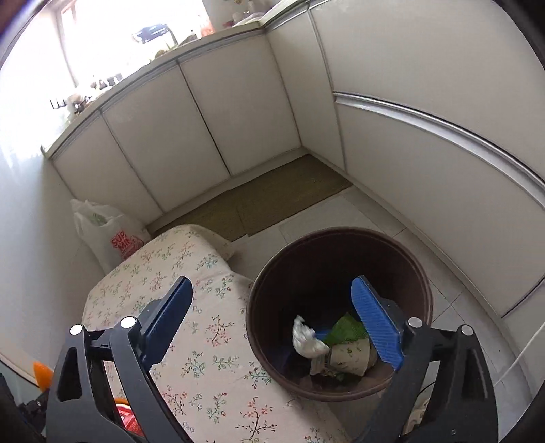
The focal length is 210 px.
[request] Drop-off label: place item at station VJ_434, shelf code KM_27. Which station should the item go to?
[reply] Station VJ_434
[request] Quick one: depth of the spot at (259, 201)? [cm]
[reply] 95.3 centimetres.
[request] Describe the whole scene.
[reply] A dark round bin with a few pieces of rubbish in it stands on a tiled floor, next to a surface covered with a small floral pattern. White panels or cabinets line the background, and a plastic bag sits at the left. Dark gripper fingers reach in from the bottom of the view.
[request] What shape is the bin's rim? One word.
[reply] Round
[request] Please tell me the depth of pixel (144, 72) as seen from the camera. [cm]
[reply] 57.0 centimetres.
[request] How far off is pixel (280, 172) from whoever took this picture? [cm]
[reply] 107.6 centimetres.
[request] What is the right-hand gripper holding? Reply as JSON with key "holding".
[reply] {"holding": null}
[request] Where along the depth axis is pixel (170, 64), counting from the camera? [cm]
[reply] 60.7 centimetres.
